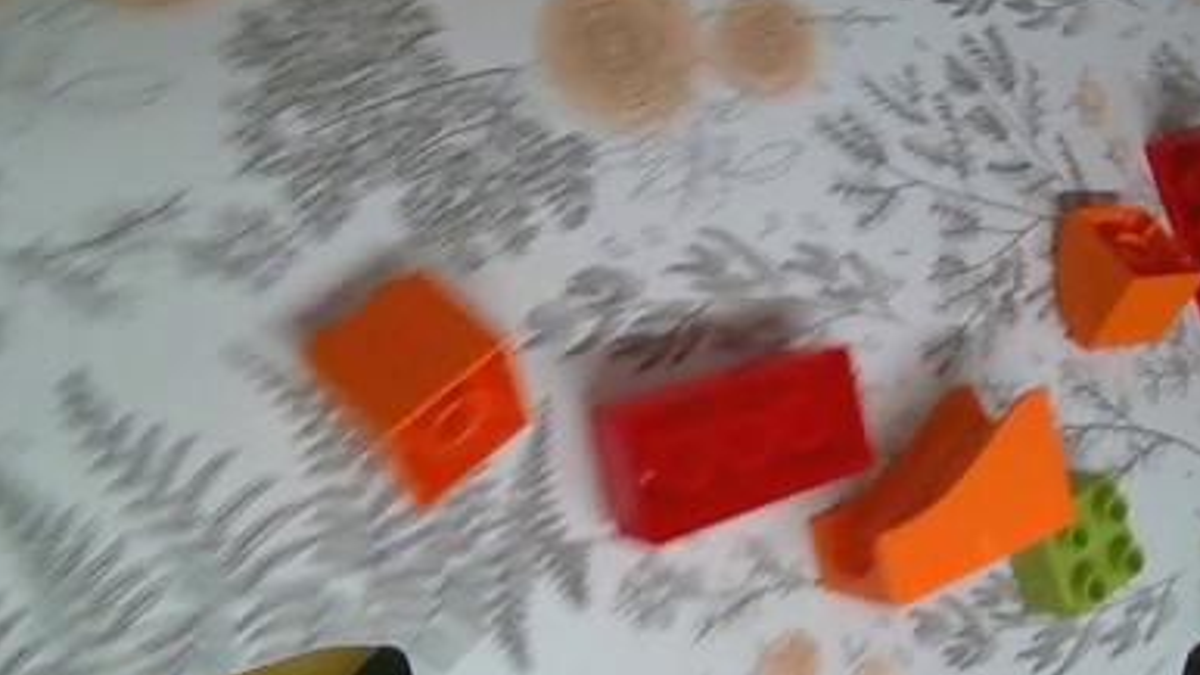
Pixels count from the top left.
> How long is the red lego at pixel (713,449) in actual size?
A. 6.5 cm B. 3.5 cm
A
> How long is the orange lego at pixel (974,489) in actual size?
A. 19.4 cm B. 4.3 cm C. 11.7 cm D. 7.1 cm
D
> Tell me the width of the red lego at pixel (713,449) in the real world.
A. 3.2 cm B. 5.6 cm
A
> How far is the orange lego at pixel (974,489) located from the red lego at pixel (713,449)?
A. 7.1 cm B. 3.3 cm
A
